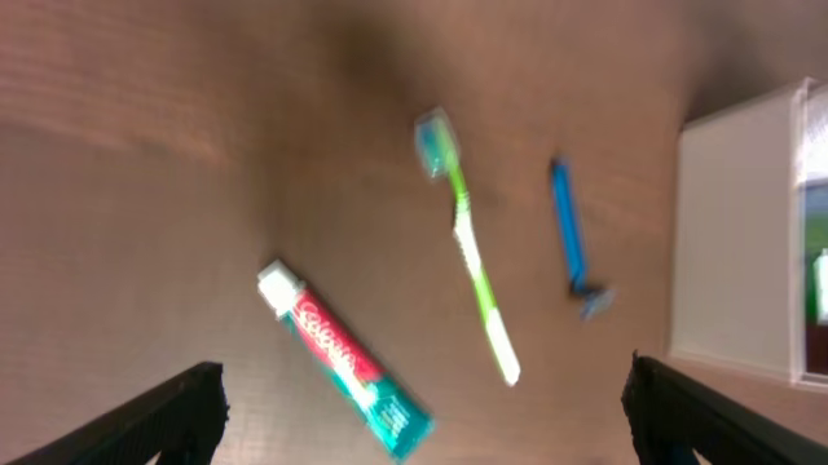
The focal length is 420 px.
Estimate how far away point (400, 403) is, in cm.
26.4
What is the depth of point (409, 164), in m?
0.294
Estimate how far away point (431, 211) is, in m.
0.296
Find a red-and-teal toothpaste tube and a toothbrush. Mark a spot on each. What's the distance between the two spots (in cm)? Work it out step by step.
Red-and-teal toothpaste tube: at (401, 424), depth ≈ 26.3 cm
Toothbrush: at (432, 133), depth ≈ 29.5 cm
Offset in the image plane ≈ 19.1 cm
Depth offset = 29.5 − 26.3 = 3.2 cm
Straight-line distance = √(offset in the image plane² + depth offset²) = √(19.1² + 3.2²) = 19.4 cm
